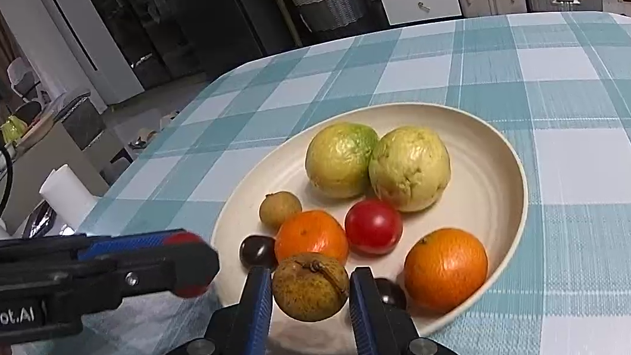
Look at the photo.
distance from camera to the tomato at <372, 224>?
[A] 41.2 cm [B] 10.0 cm [C] 20.3 cm
[C]
distance from camera to the brown speckled fruit at <309, 283>?
[A] 12.4 cm [B] 25.6 cm
[A]
distance from camera to the cream plate?
[A] 21.4 cm [B] 35.3 cm [C] 58.2 cm
[A]
Before I do anything, I need to know how wide the tomato at <372, 224> is.
[A] 2.2 cm [B] 3.3 cm [C] 1.5 cm
[B]
How far would I have to move to get from the tomato at <372, 224> to the cream plate at <485, 197> in a straight line?
[A] 15.6 cm [B] 7.8 cm [C] 3.9 cm [D] 31.1 cm
[B]
